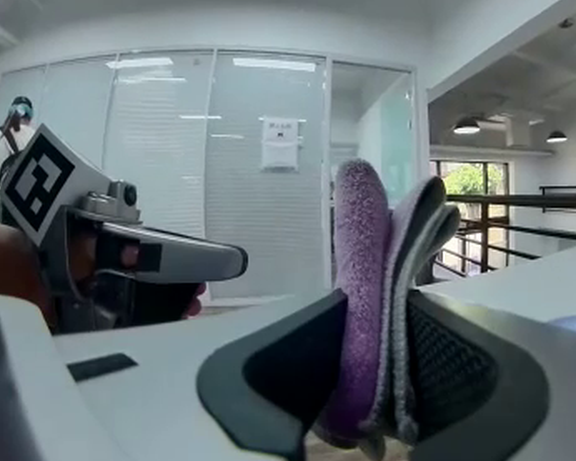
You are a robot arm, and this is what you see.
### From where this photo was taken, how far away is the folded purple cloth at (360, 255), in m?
0.106 m.

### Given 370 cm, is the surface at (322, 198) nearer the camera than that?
yes

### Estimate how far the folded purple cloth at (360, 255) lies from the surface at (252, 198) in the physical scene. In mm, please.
Roughly 2398 mm in a straight line.

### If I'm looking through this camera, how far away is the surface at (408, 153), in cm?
Roughly 241.4 cm from the viewpoint.

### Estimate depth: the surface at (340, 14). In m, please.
I'd say 2.047 m.

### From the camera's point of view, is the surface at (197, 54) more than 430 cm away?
no

